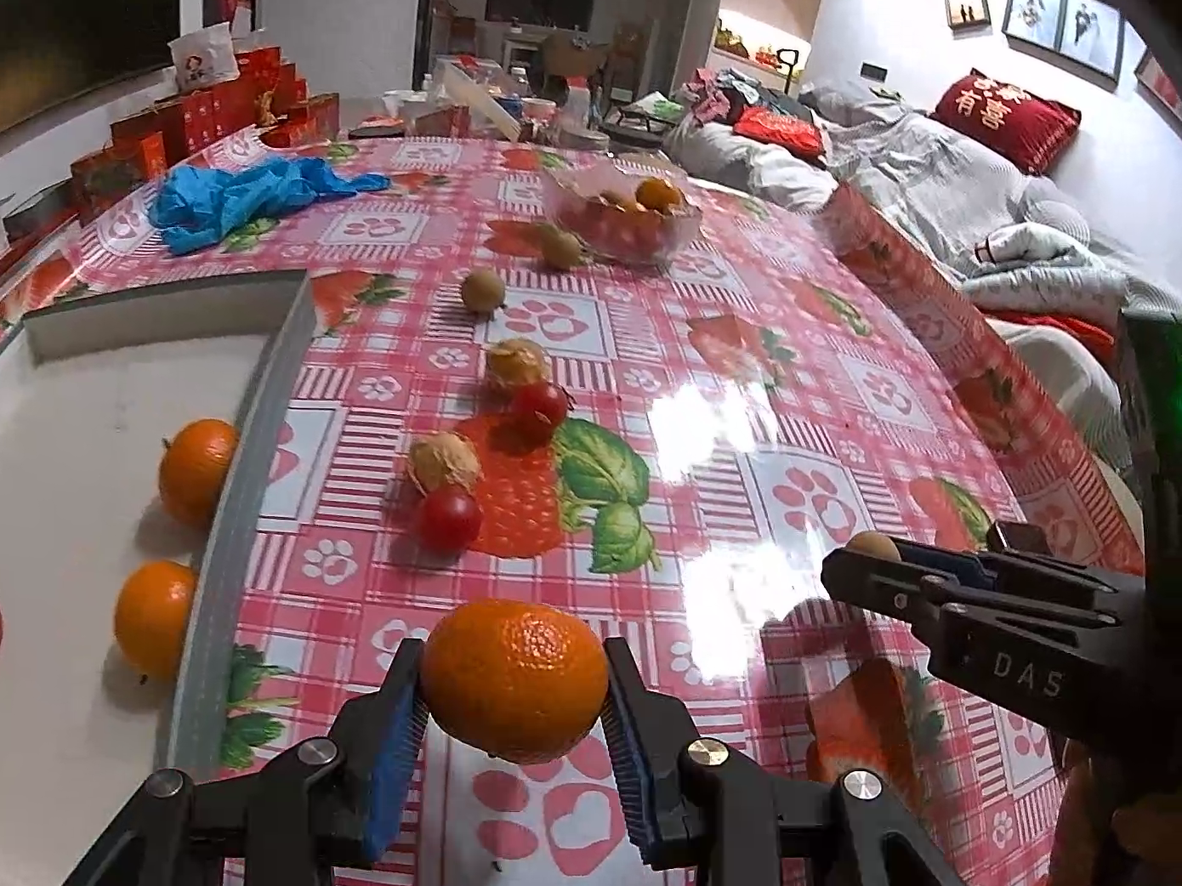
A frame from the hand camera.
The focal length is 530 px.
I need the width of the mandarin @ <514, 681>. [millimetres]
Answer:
Just about 38 mm.
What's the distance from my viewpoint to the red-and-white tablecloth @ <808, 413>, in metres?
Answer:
Roughly 0.264 m.
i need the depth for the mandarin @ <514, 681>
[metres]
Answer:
The depth is 0.091 m.
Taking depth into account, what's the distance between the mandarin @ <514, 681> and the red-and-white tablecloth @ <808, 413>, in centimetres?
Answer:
The distance is about 25.8 cm.
